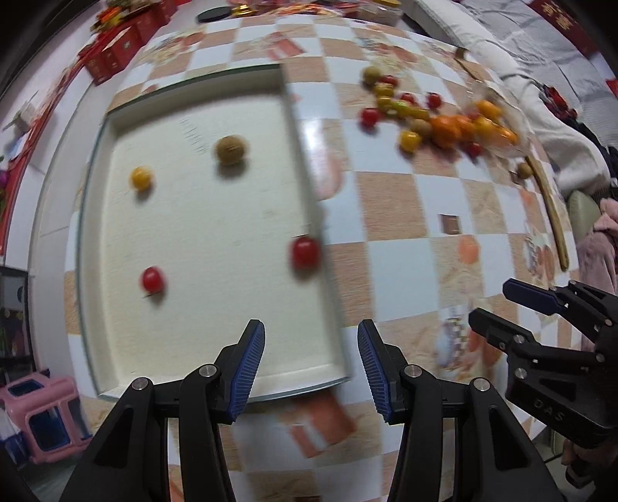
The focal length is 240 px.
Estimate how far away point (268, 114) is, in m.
0.20
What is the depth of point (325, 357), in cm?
17.6
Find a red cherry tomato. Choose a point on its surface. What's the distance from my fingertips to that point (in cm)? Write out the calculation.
Where the fingertips would meet: at (310, 325), depth ~ 13.1 cm
Red cherry tomato: at (305, 248), depth ~ 16.8 cm
Ahead = object depth - fingertip depth = 16.8 - 13.1 = 3.7 cm
Right of the fingertips ~ -0.4 cm
Down from the fingertips ~ -4.6 cm
Straight-line distance = sqrt(ahead**2 + right**2 + down**2) = sqrt(3.7**2 + (-0.4)**2 + (-4.6)**2) = 5.9 cm
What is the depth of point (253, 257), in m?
0.18
